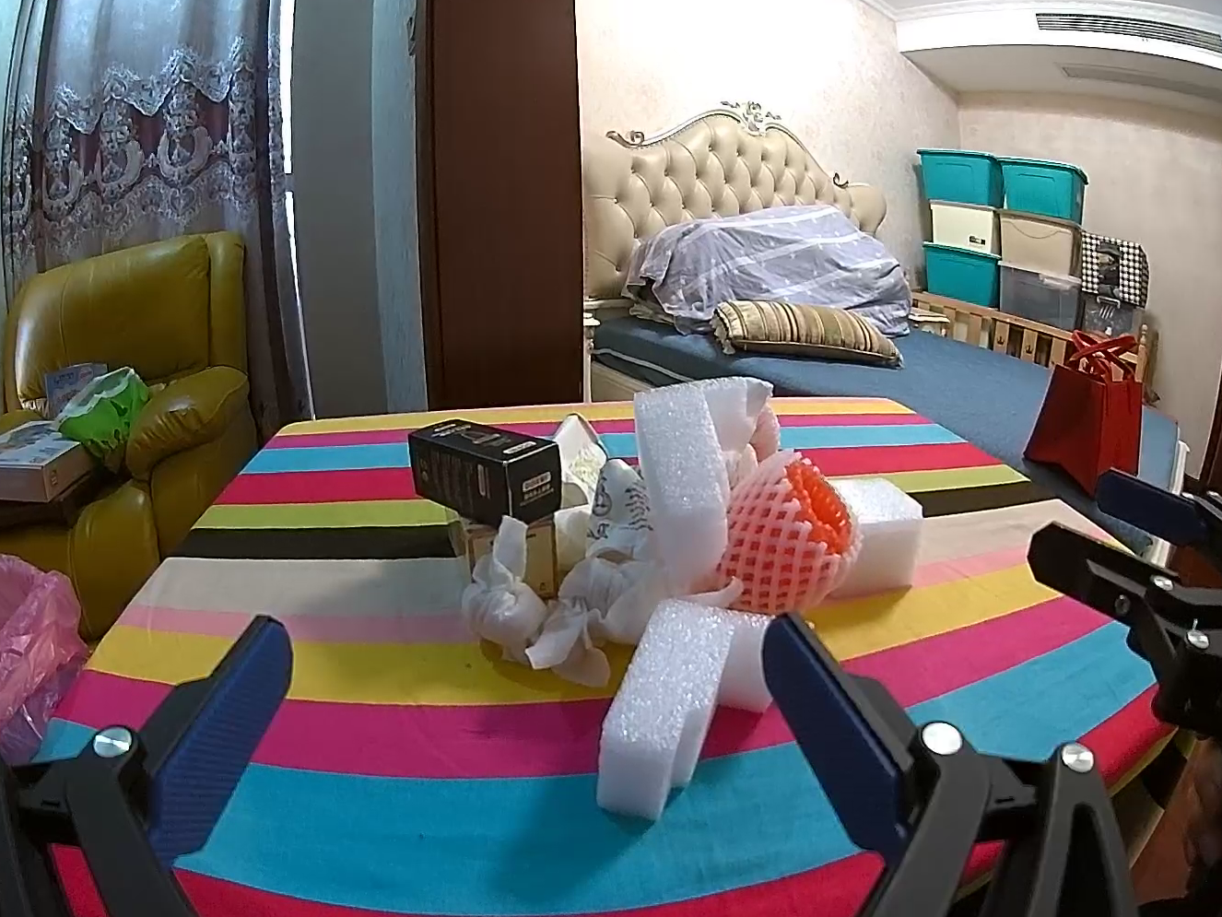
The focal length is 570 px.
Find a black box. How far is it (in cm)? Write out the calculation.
Location: (486, 473)
Opposite edges: (472, 520), (493, 427)
Size in pixels = √((493 − 472)² + (520 − 427)²) = 95 px
Real size ≈ 4.9 cm
Distance from the camera = focal length × real size / size in pixels = 570 × 4.9 / 95 = 29.4 cm
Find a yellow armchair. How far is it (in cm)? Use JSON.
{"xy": [158, 311], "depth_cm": 129.9}
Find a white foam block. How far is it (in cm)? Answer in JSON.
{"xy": [886, 514], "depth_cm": 28.5}
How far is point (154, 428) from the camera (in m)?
0.916
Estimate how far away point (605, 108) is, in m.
1.968
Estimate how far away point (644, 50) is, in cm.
193.5
